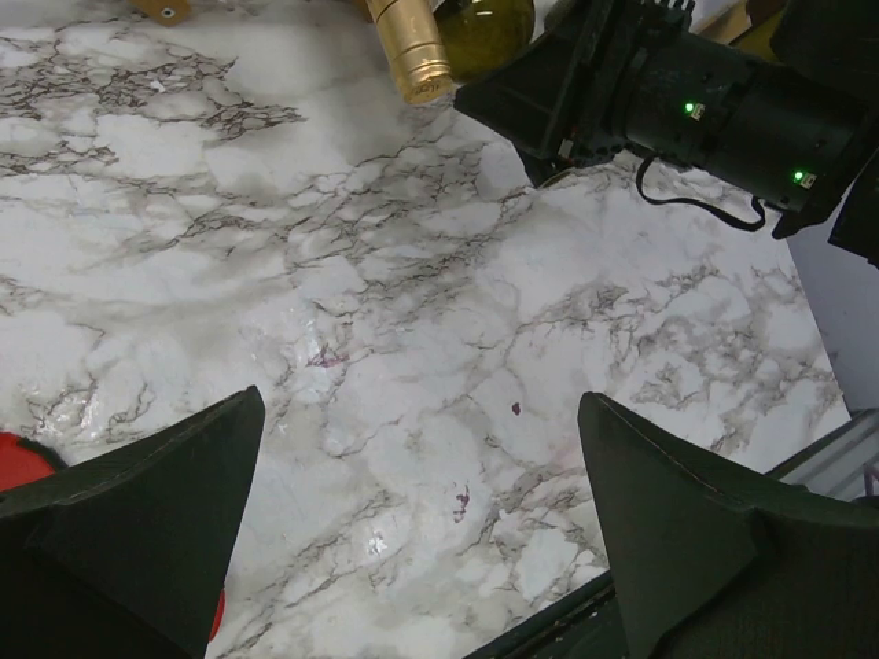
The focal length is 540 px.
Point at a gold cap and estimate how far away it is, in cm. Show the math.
Pixel: (404, 21)
Edges: (386, 55), (438, 36)
Span in the image = √((438 − 386)² + (55 − 36)²) = 55 px
Physical span ≈ 2.6 cm
Depth = focal length × physical span ÷ span in the image = 540 × 2.6 ÷ 55 = 25.5 cm
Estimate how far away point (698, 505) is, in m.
0.081
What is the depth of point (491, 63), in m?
0.325
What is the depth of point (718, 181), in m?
0.600
